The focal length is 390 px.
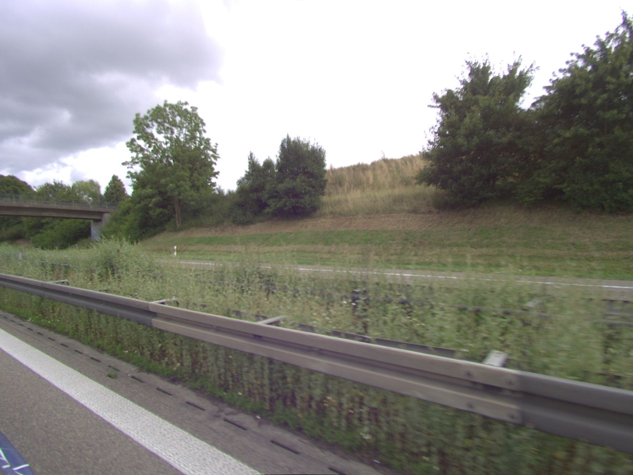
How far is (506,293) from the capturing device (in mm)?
4124

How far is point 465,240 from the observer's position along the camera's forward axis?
765 inches

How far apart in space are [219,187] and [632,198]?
3170 cm

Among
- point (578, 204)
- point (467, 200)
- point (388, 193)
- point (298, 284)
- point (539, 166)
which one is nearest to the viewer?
point (298, 284)

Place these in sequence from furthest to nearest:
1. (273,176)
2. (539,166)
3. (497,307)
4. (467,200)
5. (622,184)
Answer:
1. (273,176)
2. (467,200)
3. (539,166)
4. (622,184)
5. (497,307)

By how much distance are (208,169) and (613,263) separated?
110 feet

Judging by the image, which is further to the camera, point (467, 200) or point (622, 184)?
point (467, 200)

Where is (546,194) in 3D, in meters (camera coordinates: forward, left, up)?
(19.46, -11.09, 1.99)

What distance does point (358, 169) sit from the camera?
1424 inches

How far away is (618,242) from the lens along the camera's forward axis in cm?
1568

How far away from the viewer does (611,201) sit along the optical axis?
662 inches

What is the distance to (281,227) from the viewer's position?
97.5 feet

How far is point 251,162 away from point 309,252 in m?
12.0

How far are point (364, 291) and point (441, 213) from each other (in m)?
18.6

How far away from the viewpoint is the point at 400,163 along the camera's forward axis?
1299 inches

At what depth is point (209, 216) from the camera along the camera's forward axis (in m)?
37.1

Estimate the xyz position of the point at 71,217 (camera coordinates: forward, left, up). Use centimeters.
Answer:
(5961, 3792, 305)

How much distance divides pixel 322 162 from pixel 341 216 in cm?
517

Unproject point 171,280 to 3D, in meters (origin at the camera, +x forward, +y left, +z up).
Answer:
(7.12, 2.65, -0.75)

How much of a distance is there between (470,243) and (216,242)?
67.6ft

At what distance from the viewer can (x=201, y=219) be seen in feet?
122

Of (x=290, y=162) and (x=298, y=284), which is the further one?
(x=290, y=162)

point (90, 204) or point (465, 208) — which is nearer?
point (465, 208)
